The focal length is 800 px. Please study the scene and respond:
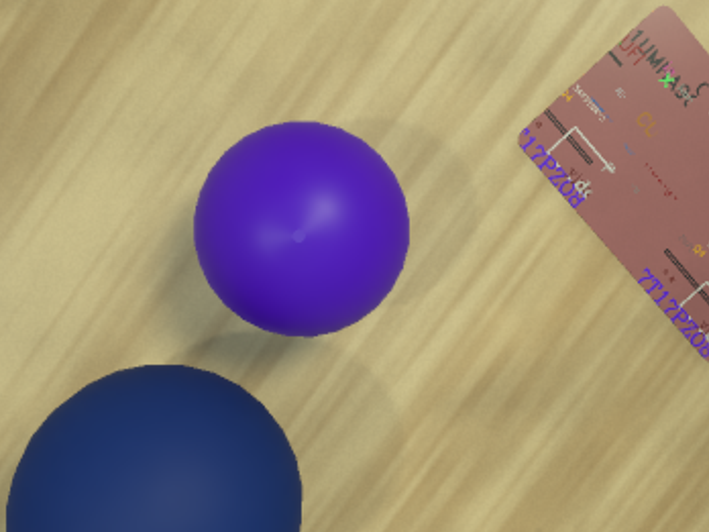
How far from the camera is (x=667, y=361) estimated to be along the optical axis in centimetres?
22.2

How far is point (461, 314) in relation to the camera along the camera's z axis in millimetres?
219

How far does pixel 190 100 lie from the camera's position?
0.211m

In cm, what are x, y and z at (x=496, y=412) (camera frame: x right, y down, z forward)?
(4.0, 4.1, 22.2)

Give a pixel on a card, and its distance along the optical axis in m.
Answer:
[687,184], 0.217 m

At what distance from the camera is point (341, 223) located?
0.166 meters

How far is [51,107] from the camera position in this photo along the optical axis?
0.690ft

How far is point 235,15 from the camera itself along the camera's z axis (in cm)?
21.0

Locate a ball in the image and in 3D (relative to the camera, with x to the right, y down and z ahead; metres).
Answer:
(153, 512), at (-0.039, 0.048, 0.155)

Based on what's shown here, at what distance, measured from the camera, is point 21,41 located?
20.9 centimetres

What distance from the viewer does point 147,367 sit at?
184mm

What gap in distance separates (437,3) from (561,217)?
6.6 cm

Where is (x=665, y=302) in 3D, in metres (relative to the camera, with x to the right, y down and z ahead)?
(0.087, 0.010, 0.220)
